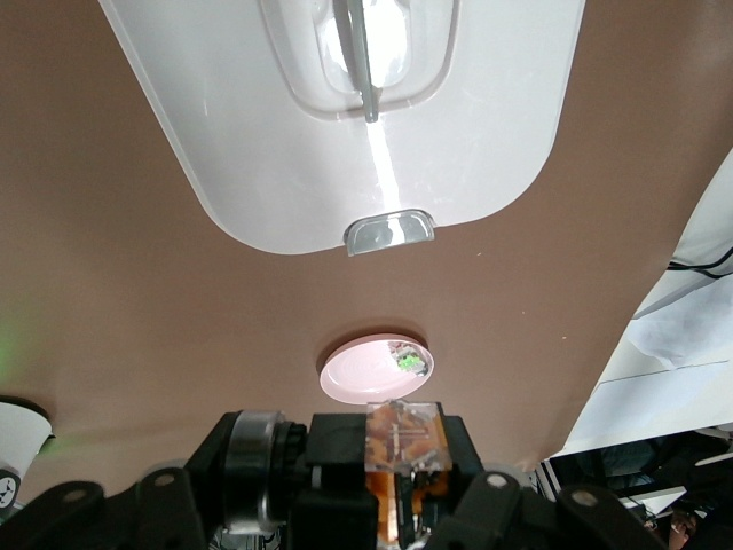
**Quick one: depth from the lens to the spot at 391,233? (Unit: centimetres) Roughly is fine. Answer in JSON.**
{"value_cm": 32}

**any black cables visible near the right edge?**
Yes, a few.

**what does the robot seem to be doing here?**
The exact task isn't clear, but it looks like tabletop manipulation, with the gripper near a small dish and a big white tray-like object.

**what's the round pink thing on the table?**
It looks like a small shallow dish or plate.

